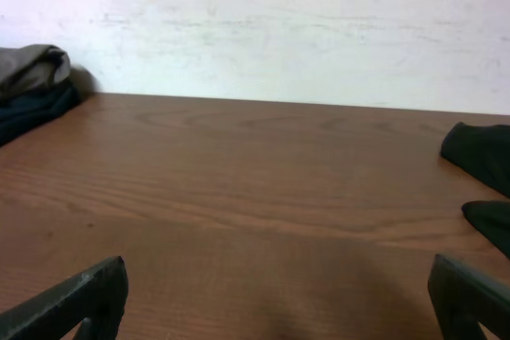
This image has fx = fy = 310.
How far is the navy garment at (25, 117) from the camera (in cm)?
48.3
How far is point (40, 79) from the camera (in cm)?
52.3
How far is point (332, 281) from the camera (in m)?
0.270
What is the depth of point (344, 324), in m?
0.239
